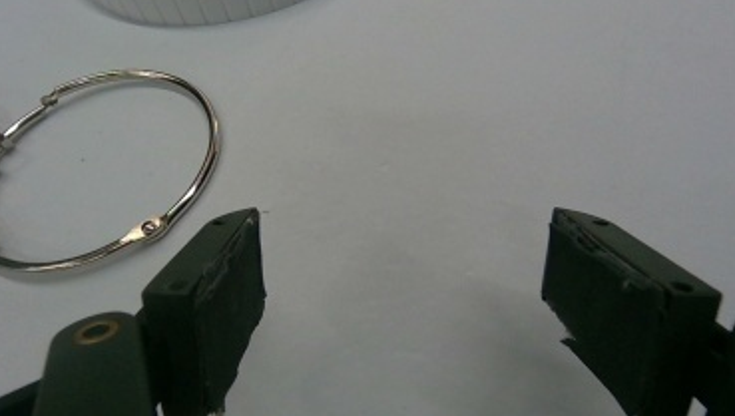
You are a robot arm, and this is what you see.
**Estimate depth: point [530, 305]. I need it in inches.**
Its depth is about 4.8 inches.

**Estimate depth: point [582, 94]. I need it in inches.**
Its depth is about 6.3 inches.

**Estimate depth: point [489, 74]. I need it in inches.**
Its depth is about 6.6 inches.

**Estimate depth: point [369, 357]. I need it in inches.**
Its depth is about 4.6 inches.

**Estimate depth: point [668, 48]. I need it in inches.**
Its depth is about 6.7 inches.

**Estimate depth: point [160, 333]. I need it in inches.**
Its depth is about 2.5 inches.

